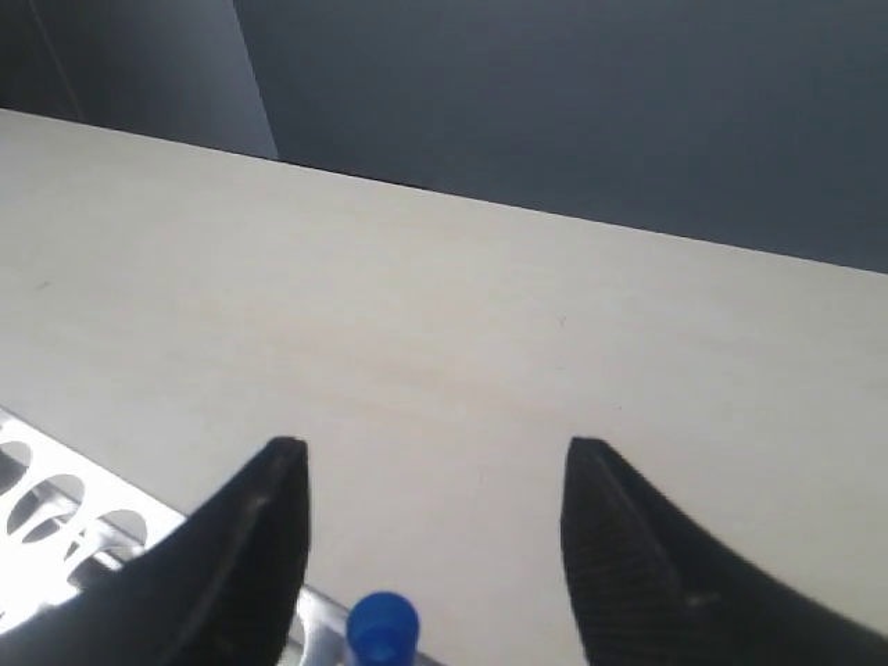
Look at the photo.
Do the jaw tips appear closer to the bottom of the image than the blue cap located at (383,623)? no
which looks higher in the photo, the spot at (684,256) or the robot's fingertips the spot at (684,256)
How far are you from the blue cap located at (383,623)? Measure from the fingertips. 1in
